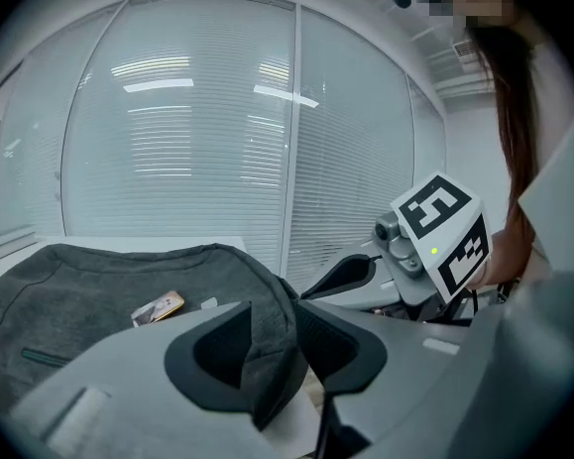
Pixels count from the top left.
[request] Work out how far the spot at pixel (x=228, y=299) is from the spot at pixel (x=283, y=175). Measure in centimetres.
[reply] 56.6cm.
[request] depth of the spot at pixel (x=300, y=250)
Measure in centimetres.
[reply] 76.4cm.
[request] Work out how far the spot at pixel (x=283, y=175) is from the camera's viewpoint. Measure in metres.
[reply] 0.636m.
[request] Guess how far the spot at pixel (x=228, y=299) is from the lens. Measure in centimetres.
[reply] 18.2cm.
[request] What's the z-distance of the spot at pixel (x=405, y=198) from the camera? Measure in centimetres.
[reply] 12.9cm.
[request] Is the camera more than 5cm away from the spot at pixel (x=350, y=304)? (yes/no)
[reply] Yes.
